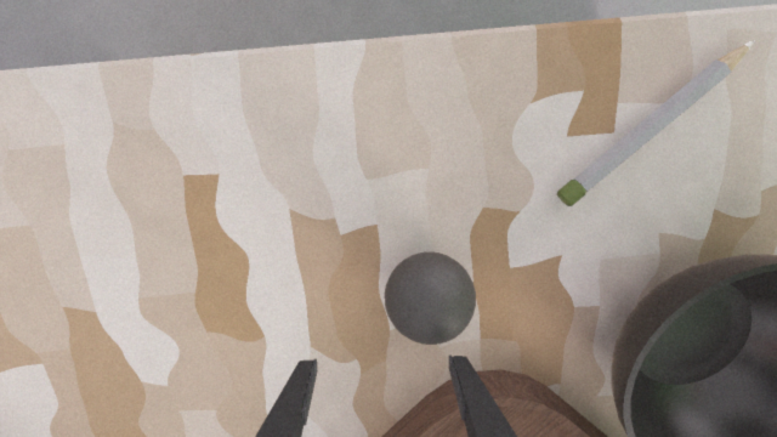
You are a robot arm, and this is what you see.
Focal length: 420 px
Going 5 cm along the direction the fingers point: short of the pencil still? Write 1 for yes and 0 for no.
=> 0
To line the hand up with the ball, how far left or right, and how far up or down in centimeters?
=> right 1.9, up 2.7
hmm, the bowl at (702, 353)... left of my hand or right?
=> right
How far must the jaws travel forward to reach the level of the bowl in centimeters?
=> 4.0
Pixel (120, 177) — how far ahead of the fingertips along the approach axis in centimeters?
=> 3.8
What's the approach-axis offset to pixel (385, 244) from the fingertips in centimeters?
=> 4.0
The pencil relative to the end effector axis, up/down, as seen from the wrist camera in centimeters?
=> up 9.1
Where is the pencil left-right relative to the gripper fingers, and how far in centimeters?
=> right 11.3
